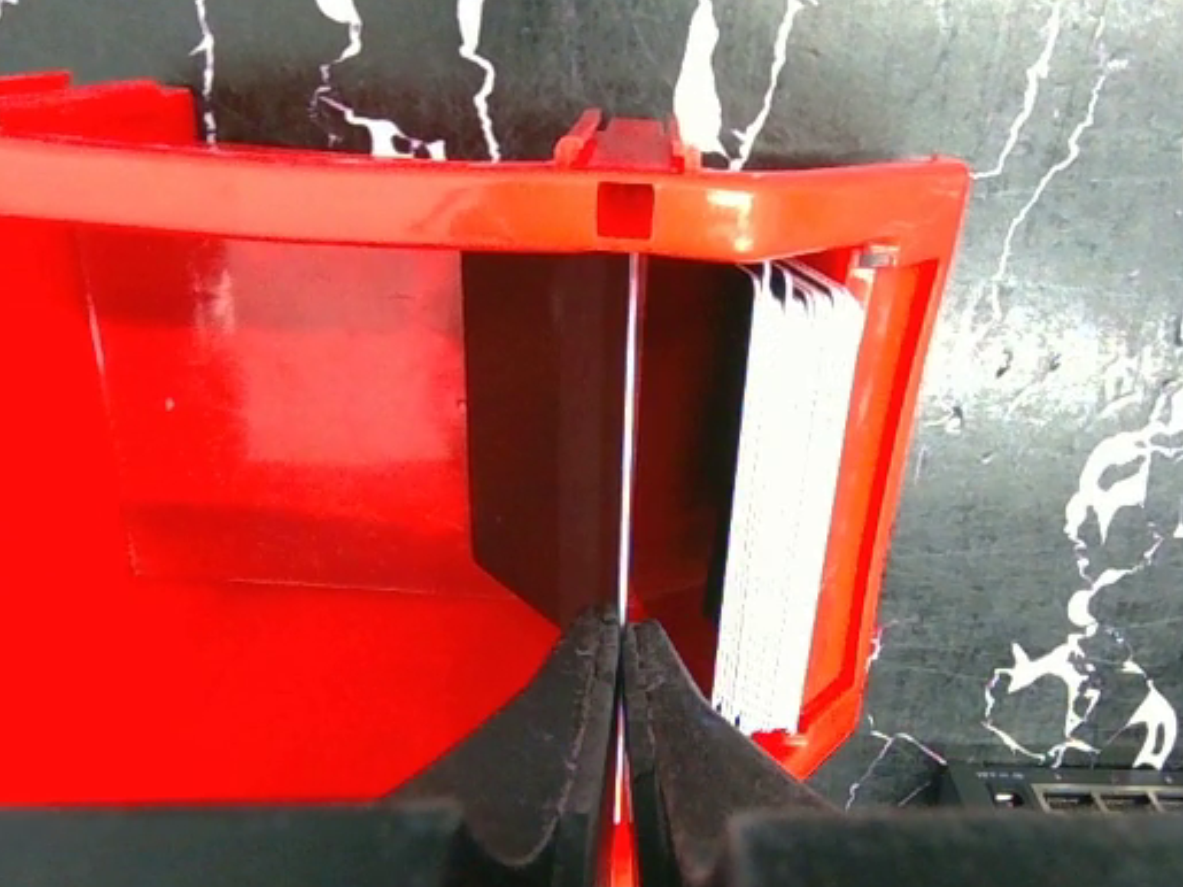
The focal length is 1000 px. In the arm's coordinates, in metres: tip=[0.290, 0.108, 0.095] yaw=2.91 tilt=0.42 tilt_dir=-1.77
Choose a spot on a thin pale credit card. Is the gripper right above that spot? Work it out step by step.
Thin pale credit card: at (625, 412)
Going straight down, the gripper lands at: (626, 439)
Error right in the picture: about 0.001 m
Error up in the picture: about 0.025 m
Picture right, in the arm's axes = (cos(yaw), sin(yaw)) = (cos(2.91), sin(2.91)) = (-0.973, 0.230)
Picture up, in the arm's axes = (-sin(yaw), cos(yaw)) = (-0.230, -0.973)
Move = error right * picture right + error up * picture up = 0.001 * (-0.973, 0.230) + 0.025 * (-0.230, -0.973) = (-0.007, -0.024) m
Goal = tip + move = (0.290, 0.108) + (-0.007, -0.024) = (0.283, 0.084) m
Distance to move = sqrt((-0.007)^2 + (-0.024)^2) = 0.025 m
Lined up (within 0.02 m)? 0.025 >= 0.02, so no
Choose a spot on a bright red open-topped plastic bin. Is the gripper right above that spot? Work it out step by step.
Bright red open-topped plastic bin: at (253, 182)
Going straight down, the gripper lands at: (626, 439)
Error right in the picture: about -0.043 m
Error up in the picture: about 0.065 m
Picture right, in the arm's axes = (cos(yaw), sin(yaw)) = (cos(2.91), sin(2.91)) = (-0.973, 0.230)
Picture up, in the arm's axes = (-sin(yaw), cos(yaw)) = (-0.230, -0.973)
Move = error right * picture right + error up * picture up = -0.043 * (-0.973, 0.230) + 0.065 * (-0.230, -0.973) = (0.027, -0.073) m
Goal = tip + move = (0.290, 0.108) + (0.027, -0.073) = (0.317, 0.035) m
Distance to move = sqrt(0.027^2 + (-0.073)^2) = 0.078 m
Lined up (within 0.02 m)? 0.078 >= 0.02, so no
